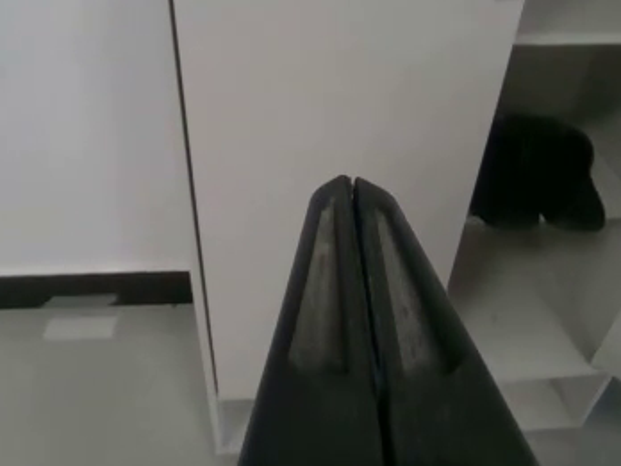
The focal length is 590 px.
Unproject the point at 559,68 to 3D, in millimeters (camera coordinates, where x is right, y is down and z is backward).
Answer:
(326, -215, -754)

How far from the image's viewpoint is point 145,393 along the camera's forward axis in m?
0.82

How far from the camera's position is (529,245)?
0.88m

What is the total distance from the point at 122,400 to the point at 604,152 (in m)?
0.72

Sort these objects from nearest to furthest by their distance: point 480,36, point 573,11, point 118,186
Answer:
point 480,36 < point 573,11 < point 118,186

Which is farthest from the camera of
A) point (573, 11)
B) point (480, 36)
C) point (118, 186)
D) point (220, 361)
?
point (118, 186)

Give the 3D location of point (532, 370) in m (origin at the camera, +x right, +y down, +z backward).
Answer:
(0.280, 0.173, -0.734)

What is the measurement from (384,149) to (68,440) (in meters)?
0.59

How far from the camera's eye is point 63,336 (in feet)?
2.89

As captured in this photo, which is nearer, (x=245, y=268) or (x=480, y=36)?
(x=480, y=36)

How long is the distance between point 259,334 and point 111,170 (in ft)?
1.07

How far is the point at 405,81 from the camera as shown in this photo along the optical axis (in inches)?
17.43

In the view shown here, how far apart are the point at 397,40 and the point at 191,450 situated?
598 mm

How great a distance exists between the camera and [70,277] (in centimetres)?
87.9

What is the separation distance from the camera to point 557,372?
2.401 ft

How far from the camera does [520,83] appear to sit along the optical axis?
0.76 metres

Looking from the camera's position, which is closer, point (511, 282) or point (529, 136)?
point (529, 136)

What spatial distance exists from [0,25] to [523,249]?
75.7cm

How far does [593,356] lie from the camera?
2.389ft

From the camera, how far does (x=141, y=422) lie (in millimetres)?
794

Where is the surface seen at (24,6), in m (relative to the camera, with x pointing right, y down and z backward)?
(-0.316, -0.250, -0.625)

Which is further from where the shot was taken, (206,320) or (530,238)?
(530,238)

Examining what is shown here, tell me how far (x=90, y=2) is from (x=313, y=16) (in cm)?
35.1
